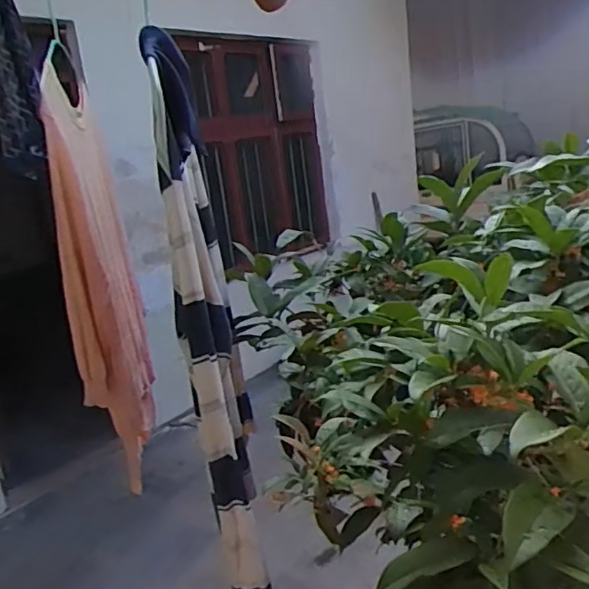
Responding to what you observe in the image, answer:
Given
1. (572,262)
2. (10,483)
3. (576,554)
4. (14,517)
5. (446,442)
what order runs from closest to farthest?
(576,554) < (446,442) < (572,262) < (14,517) < (10,483)

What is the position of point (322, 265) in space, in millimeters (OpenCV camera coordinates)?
(54, -56, 1091)

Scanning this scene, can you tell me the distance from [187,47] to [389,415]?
100.07 inches

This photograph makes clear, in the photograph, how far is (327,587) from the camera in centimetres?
179.0

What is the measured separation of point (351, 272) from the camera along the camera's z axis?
1.09 metres

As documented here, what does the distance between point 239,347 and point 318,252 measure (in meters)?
0.25

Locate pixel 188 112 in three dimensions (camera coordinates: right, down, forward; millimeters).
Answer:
(-125, -215, 672)

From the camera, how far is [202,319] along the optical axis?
0.62m

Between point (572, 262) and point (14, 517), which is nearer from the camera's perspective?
point (572, 262)

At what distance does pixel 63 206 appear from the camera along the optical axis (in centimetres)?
74.6

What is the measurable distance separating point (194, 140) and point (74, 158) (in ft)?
0.80

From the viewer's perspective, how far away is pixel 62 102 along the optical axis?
0.82 metres

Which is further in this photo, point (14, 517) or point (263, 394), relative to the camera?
point (14, 517)

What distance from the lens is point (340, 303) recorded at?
97.0 centimetres

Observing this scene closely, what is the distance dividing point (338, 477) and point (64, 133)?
0.60 meters

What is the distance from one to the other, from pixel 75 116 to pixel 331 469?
0.66 metres

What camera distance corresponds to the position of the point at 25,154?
95.4 centimetres

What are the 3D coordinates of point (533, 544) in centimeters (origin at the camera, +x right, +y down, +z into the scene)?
(14.1, 14.7, 33.5)

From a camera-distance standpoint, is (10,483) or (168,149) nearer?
(168,149)

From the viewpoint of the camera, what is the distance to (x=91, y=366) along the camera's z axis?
2.848ft

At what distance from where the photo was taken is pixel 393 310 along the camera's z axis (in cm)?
51.8

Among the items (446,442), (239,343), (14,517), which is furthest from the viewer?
(14,517)

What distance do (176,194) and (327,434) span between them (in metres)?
0.30
